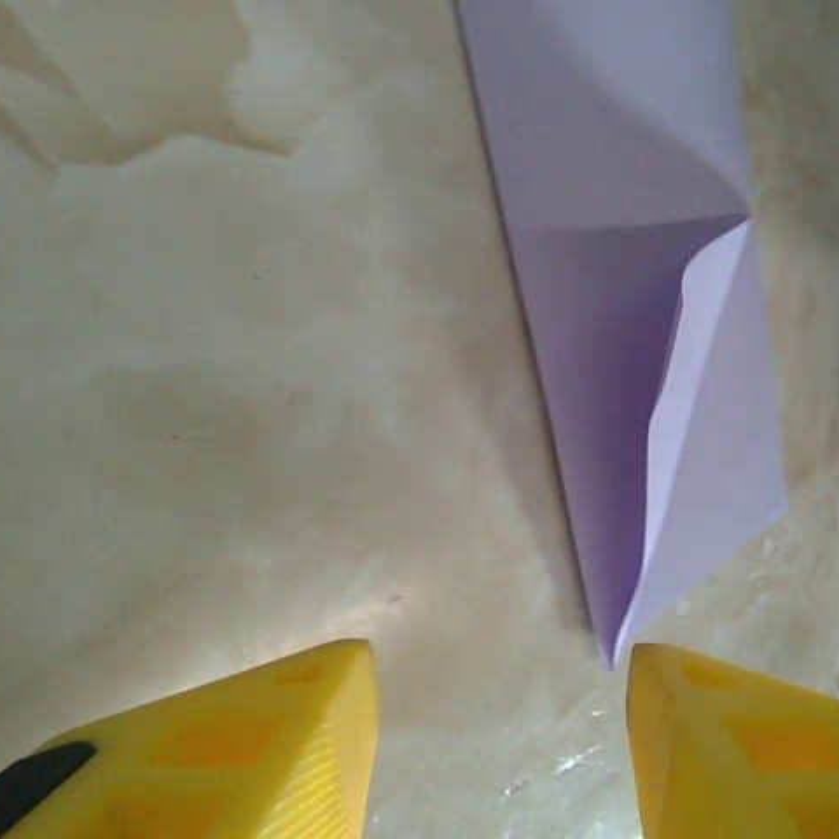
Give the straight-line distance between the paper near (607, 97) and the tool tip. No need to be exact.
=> roughly 13 centimetres
